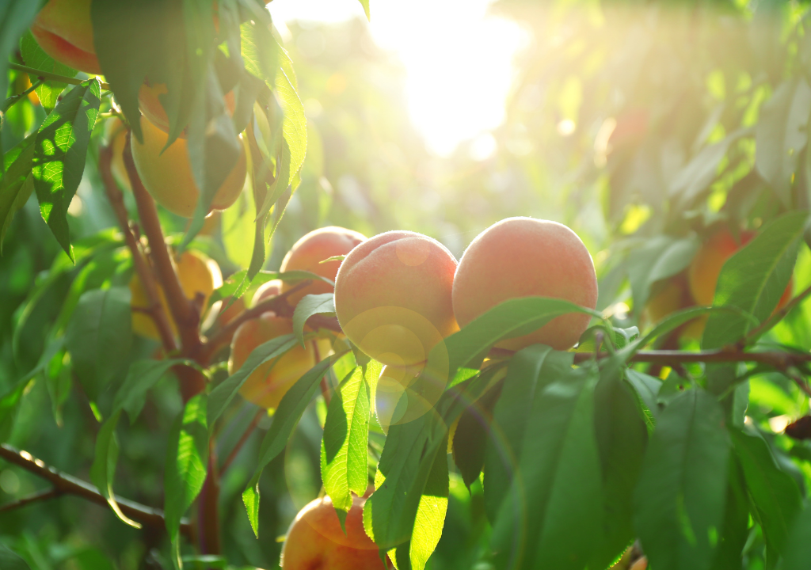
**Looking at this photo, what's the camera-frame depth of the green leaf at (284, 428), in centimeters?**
Somewhere near 40.4 centimeters.

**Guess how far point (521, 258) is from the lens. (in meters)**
I'd say 0.395 meters.

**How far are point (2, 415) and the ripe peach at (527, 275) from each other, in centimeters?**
Approximately 42.5 centimeters.

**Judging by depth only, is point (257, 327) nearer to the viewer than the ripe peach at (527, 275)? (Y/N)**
N.

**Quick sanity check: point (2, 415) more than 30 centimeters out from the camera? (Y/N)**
Y.

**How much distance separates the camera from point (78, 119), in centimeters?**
About 40.6 centimeters from the camera.

